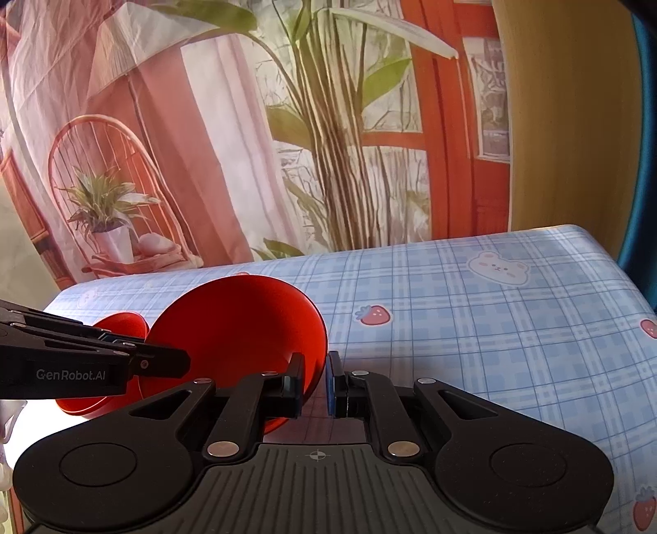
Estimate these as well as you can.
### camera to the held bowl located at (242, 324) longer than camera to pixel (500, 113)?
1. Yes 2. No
2

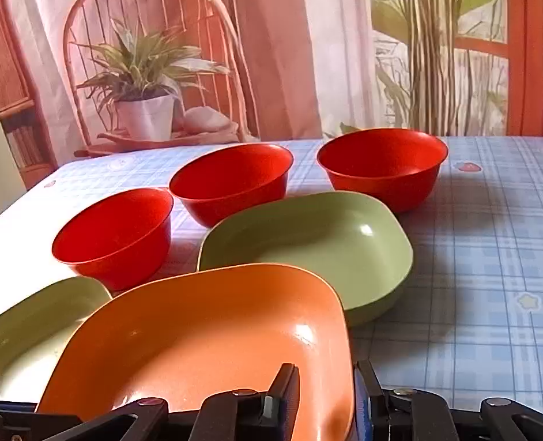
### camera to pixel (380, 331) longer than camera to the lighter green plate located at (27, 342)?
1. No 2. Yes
1

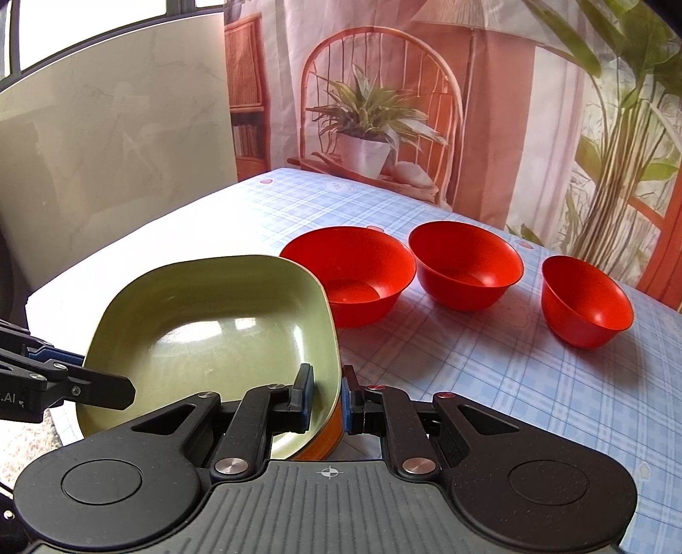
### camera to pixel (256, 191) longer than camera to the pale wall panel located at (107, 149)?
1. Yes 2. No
2

